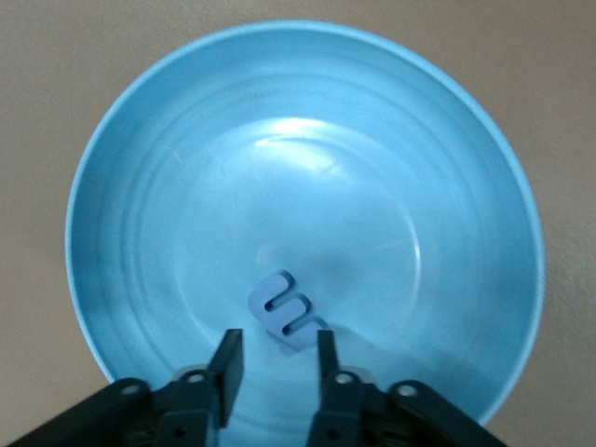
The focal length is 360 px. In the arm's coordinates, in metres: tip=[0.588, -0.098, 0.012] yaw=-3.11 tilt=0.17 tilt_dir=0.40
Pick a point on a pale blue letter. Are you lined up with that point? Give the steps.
Pale blue letter: pixel (288, 312)
Spot straight below the gripper: (282, 353)
Gap right in the picture ~ 0.004 m
Gap up in the picture ~ 0.022 m
Picture right, in the arm's axes = (cos(yaw), sin(yaw)) = (cos(-3.11), sin(-3.11)) = (-1.000, -0.032)
Picture up, in the arm's axes = (-sin(yaw), cos(yaw)) = (0.032, -1.000)
Move = gap right * picture right + gap up * picture up = 0.004 * (-1.000, -0.032) + 0.022 * (0.032, -1.000) = (-0.003, -0.022) m
Target = tip + move = (0.588, -0.098) + (-0.003, -0.022) = (0.585, -0.120) m
Distance to move = sqrt((-0.003)**2 + (-0.022)**2) = 0.022 m
Lined up (within 0.02 m)? 0.022 >= 0.02, so no
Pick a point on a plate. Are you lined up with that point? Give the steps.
Plate: pixel (447, 169)
Spot straight below the gripper: (282, 353)
Gap right in the picture ~ 0.071 m
Gap up in the picture ~ 0.086 m
Picture right, in the arm's axes = (cos(yaw), sin(yaw)) = (cos(-3.11), sin(-3.11)) = (-1.000, -0.032)
Picture up, in the arm's axes = (-sin(yaw), cos(yaw)) = (0.032, -1.000)
Move = gap right * picture right + gap up * picture up = 0.071 * (-1.000, -0.032) + 0.086 * (0.032, -1.000) = (-0.068, -0.088) m
Target = tip + move = (0.588, -0.098) + (-0.068, -0.088) = (0.520, -0.186) m
Distance to move = sqrt((-0.068)**2 + (-0.088)**2) = 0.111 m
Lined up (within 0.02 m)? 0.111 >= 0.02, so no
